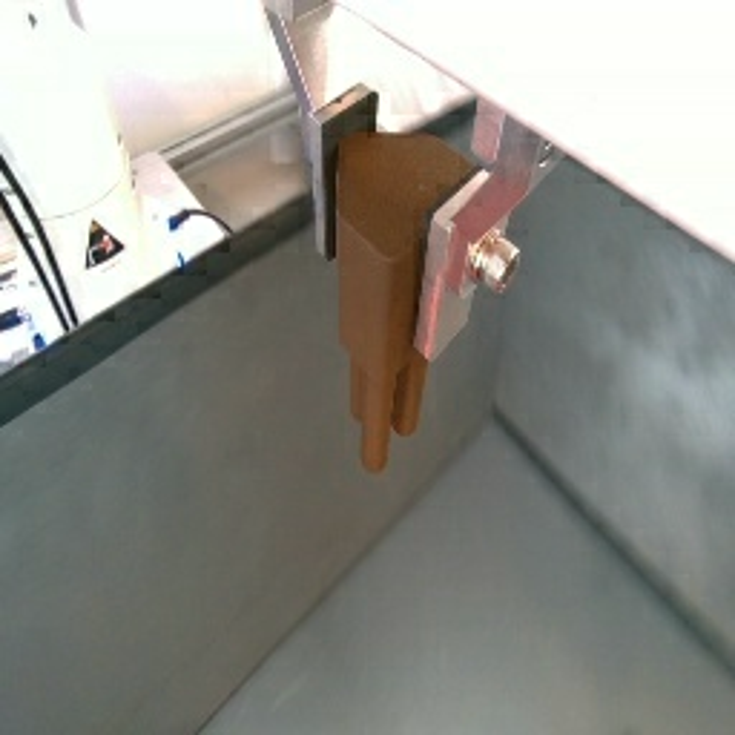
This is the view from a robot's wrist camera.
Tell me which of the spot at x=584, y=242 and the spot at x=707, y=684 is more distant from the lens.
I think the spot at x=584, y=242.

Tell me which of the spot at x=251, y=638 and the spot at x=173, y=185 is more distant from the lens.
I think the spot at x=173, y=185.

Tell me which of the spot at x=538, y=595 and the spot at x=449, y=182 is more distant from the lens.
I think the spot at x=538, y=595.

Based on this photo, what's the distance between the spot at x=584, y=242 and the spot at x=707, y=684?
About 0.299 meters, straight-line.

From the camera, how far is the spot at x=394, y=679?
The camera is 0.353 meters from the spot at x=394, y=679.

